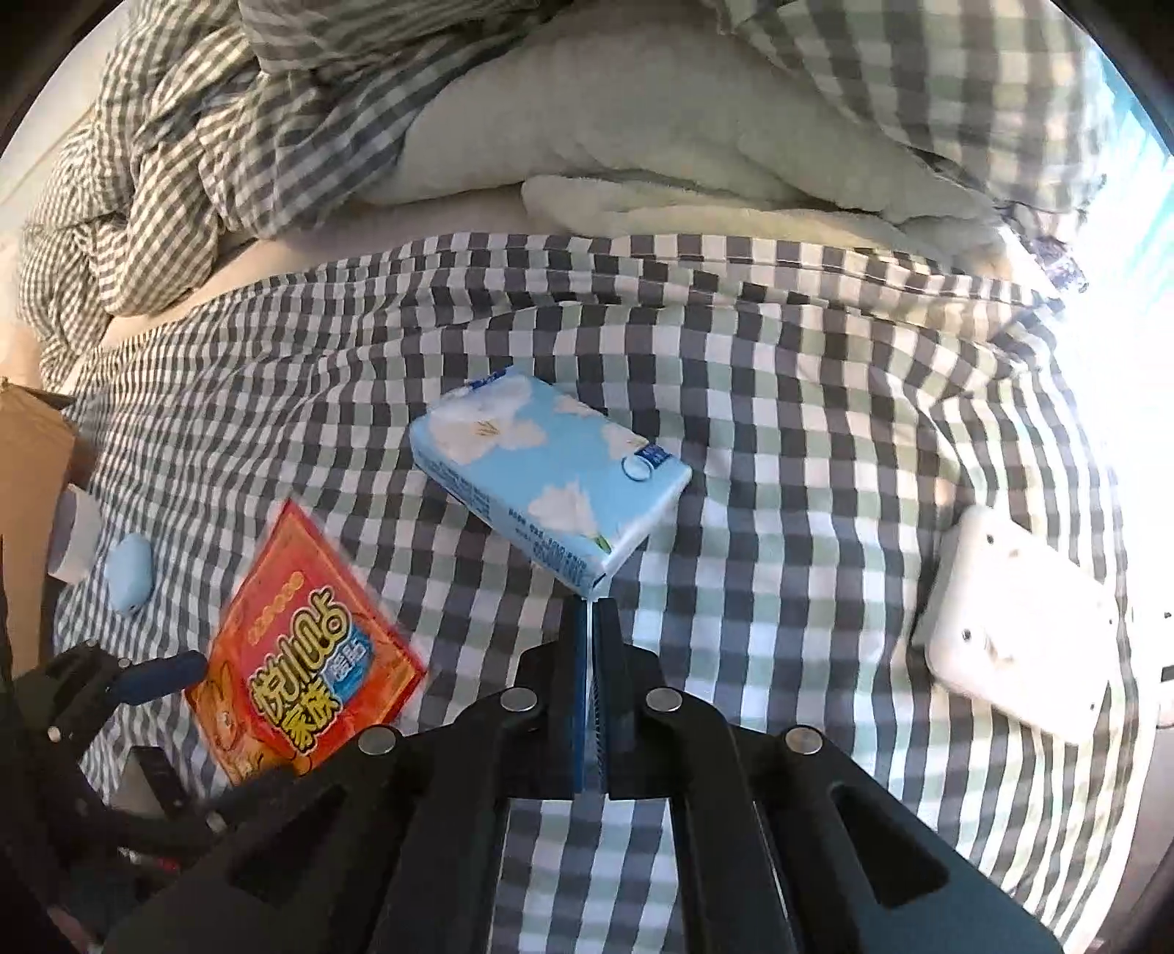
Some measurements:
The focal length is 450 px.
Width-wise, the tissue pack comes in at 4.8 cm.
The tissue pack lies at roughly 12.6 cm from the camera.
Taking depth into account, the tissue pack seen at (551, 474) and the bed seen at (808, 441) are 8.9 cm apart.
